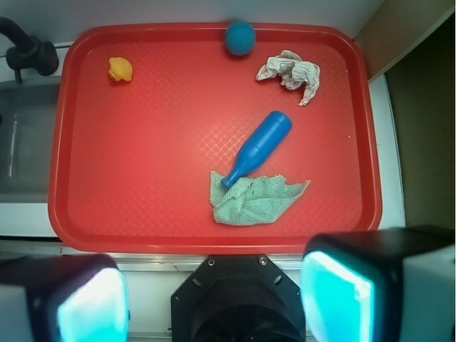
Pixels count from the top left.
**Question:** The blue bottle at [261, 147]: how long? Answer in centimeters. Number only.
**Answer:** 12.2

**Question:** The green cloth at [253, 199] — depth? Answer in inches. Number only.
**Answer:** 11.7

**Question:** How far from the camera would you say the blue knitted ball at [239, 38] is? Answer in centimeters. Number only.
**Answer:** 32.0

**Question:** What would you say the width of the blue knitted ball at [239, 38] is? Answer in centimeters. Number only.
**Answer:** 4.4

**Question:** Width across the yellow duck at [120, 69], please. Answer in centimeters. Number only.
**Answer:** 3.1

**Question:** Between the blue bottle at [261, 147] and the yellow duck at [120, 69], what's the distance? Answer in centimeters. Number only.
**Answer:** 21.7

